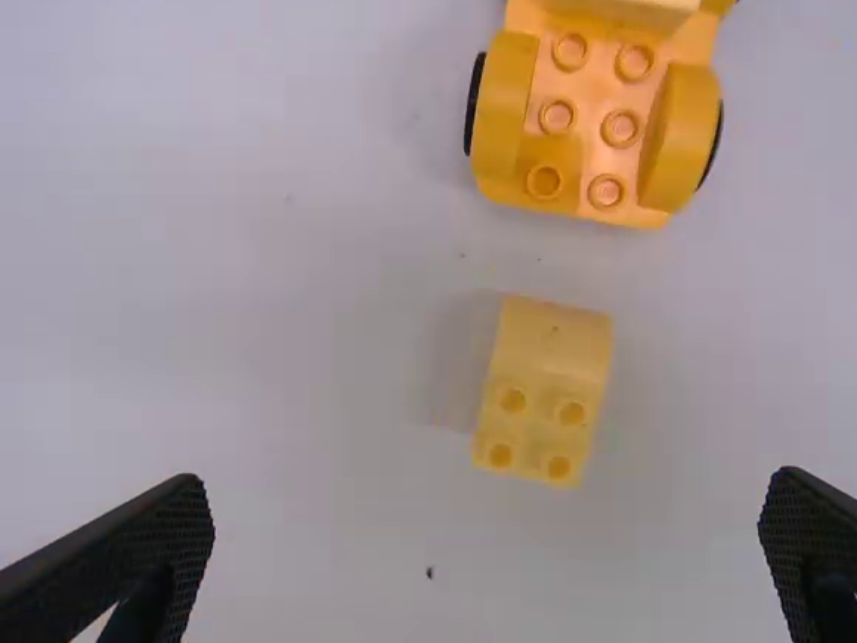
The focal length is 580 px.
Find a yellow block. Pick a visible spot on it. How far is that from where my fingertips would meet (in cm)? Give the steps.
Where the fingertips would meet: at (488, 503), depth: about 9.5 cm
Yellow block: at (545, 390), depth: about 15.2 cm
Ahead = object depth - fingertip depth = 15.2 - 9.5 = 5.7 cm
Right of the fingertips: about 1.5 cm
Down from the fingertips: about -0.9 cm
Straight-line distance = sqrt(ahead^2 + right^2 + down^2) = sqrt(5.7^2 + 1.5^2 + (-0.9)^2) = 6.0 cm
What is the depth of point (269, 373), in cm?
17.9
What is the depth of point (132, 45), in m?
0.161
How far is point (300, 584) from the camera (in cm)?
19.4
